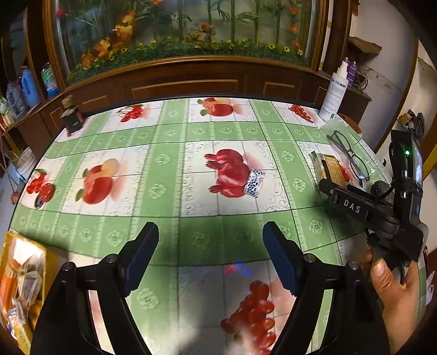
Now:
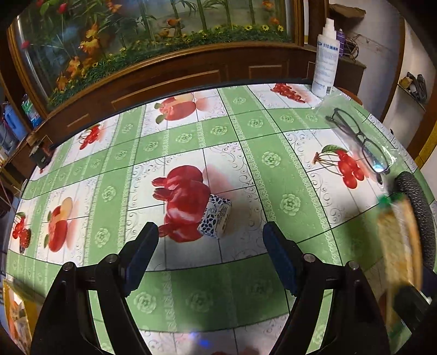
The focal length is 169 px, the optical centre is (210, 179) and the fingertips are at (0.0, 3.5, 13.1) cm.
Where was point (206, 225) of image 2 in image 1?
[251, 185]
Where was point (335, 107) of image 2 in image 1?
[335, 129]
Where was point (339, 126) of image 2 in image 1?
[335, 143]
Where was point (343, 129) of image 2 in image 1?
[338, 146]
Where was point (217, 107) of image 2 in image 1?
[249, 113]
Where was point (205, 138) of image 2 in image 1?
[243, 134]
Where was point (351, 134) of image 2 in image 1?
[343, 150]
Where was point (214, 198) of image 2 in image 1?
[255, 171]
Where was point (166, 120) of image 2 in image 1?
[209, 114]
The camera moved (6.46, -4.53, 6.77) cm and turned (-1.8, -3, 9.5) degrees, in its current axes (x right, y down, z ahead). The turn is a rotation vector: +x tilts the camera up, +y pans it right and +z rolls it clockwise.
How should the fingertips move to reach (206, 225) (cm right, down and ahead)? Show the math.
Same point in image 1: (251, 185)
Lens distortion: small
Corrected for the turn = (251, 185) rotated by (1.8, 3, -9.5) degrees = (260, 172)
Disparity in x = 260 − 206 = 54 px
Pixels from centre = 260 − 210 = 50 px
Depth = (focal length × move right − pixels from centre × move ahead) ÷ disparity = (169 × 6.46 − 50 × 6.77) ÷ 54 = (1091.74 − 338.5) ÷ 54 = 753.24 ÷ 54 = 13.9 cm
Right of the camera ≈ -0.3 cm
Down from the camera ≈ 4.0 cm
Offset = (right, down, depth) − fingertips = (-0.3, 4.0, 13.9) − (0.0, 3.5, 13.1) = (-0.3, 0.5, 0.8) cm
Between the fingers? maybe
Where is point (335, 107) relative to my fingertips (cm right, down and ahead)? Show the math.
Same point in image 1: (335, 129)
Lens distortion: too large to triangulate
Estimated depth ≈ 19.6 cm
Right of the camera ≈ 20.1 cm
Down from the camera ≈ -11.5 cm
Offset = (right, down, depth) − fingertips = (20.1, -11.5, 19.6) − (0.0, 3.5, 13.1) = (20.1, -15.0, 6.5) cm
Between the fingers? no
